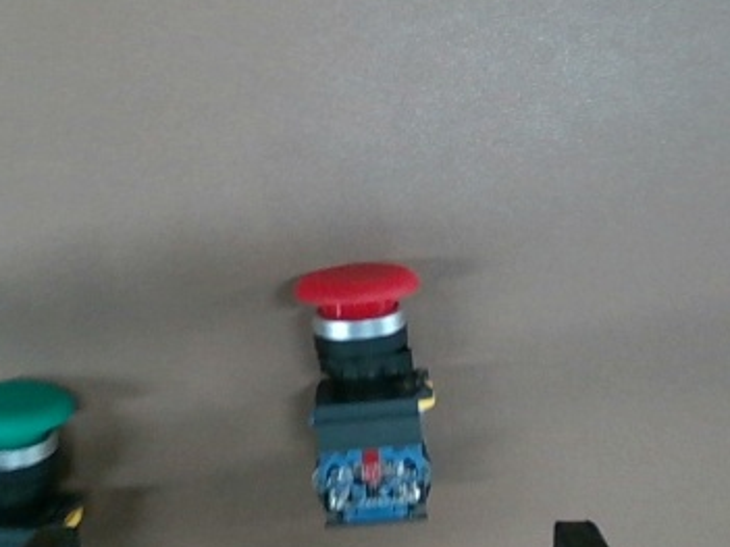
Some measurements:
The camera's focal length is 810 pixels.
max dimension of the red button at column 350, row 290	3.8cm.
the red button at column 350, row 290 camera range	25.3cm.
